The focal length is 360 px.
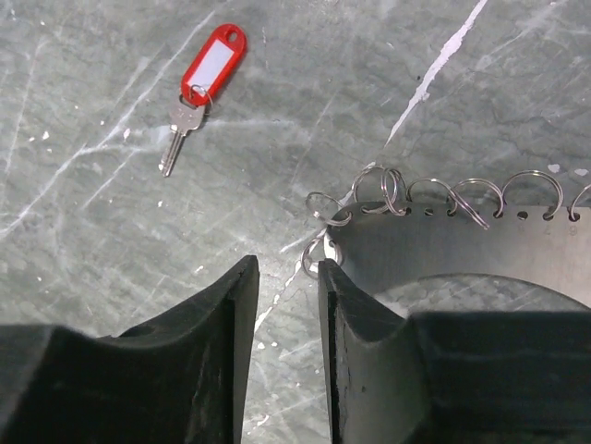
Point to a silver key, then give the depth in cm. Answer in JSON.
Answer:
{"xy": [180, 129], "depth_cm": 21.2}

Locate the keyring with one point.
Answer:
[485,224]

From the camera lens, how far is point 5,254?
10.53 inches

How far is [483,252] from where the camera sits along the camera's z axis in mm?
174

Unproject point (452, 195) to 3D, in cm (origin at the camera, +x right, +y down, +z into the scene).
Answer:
(7.2, -1.1, 17.5)

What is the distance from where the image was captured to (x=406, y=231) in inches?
7.21

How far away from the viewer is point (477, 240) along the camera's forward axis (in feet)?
0.571

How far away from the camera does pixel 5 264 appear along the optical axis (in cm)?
26.9

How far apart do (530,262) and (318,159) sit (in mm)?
114

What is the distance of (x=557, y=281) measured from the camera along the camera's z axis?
166 millimetres

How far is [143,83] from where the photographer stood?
21.7cm

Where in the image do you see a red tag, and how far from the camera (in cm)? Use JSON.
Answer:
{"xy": [212, 60], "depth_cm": 19.9}

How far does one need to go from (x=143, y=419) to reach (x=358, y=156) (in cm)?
15.8

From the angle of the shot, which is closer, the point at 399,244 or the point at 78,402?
the point at 78,402

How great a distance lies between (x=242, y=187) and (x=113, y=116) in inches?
3.89

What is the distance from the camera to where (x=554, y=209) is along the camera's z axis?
0.162 metres

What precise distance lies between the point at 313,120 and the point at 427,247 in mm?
87

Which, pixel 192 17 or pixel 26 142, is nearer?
pixel 192 17

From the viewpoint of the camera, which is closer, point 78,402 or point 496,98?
point 78,402

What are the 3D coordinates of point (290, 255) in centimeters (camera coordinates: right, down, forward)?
(-0.7, 2.0, 20.2)
